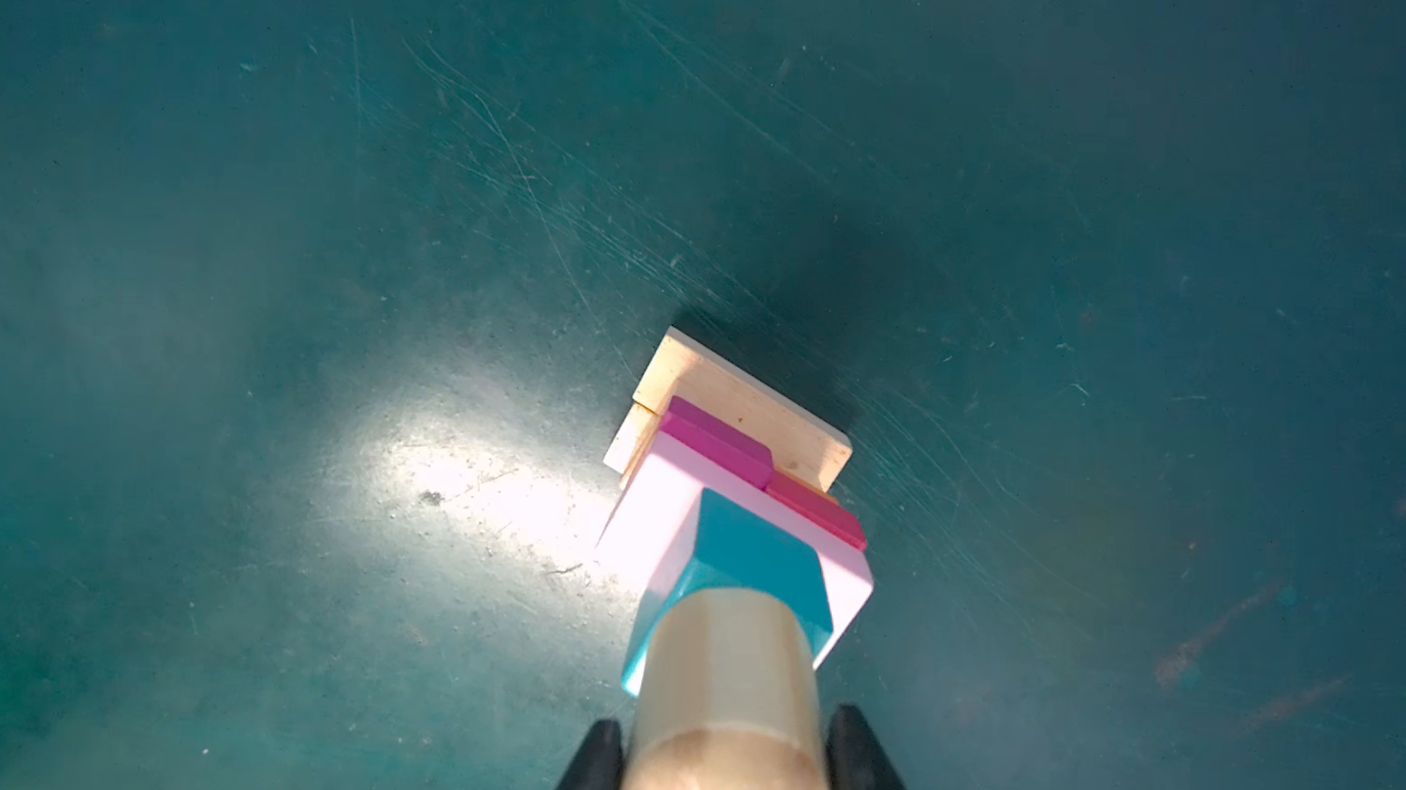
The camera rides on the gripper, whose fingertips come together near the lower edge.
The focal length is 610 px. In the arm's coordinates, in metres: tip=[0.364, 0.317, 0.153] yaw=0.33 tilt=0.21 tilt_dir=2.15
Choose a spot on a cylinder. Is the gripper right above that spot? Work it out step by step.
Cylinder: pixel (728, 747)
Where the gripper would land: (702, 750)
Offset right in the picture ~ 0.004 m
Offset up in the picture ~ 0.012 m
Picture right, in the arm's axes = (cos(yaw), sin(yaw)) = (cos(0.33), sin(0.33)) = (0.946, 0.324)
Picture up, in the arm's axes = (-sin(yaw), cos(yaw)) = (-0.324, 0.946)
Move = offset right * picture right + offset up * picture up = 0.004 * (0.946, 0.324) + 0.012 * (-0.324, 0.946) = (0.000, 0.013) m
Target = tip + move = (0.364, 0.317) + (0.000, 0.013) = (0.364, 0.330) m
Distance to move = sqrt(0.000**2 + 0.013**2) = 0.013 m
Lined up (within 0.02 m)? 0.013 < 0.02, so yes
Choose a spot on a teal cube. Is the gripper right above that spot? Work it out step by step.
Teal cube: pixel (757, 555)
Where the gripper would land: (702, 750)
Offset right in the picture ~ 0.010 m
Offset up in the picture ~ 0.014 m
Picture right, in the arm's axes = (cos(yaw), sin(yaw)) = (cos(0.33), sin(0.33)) = (0.946, 0.324)
Picture up, in the arm's axes = (-sin(yaw), cos(yaw)) = (-0.324, 0.946)
Move = offset right * picture right + offset up * picture up = 0.010 * (0.946, 0.324) + 0.014 * (-0.324, 0.946) = (0.005, 0.016) m
Target = tip + move = (0.364, 0.317) + (0.005, 0.016) = (0.369, 0.333) m
Distance to move = sqrt(0.005**2 + 0.016**2) = 0.017 m
Lined up (within 0.02 m)? 0.017 < 0.02, so yes
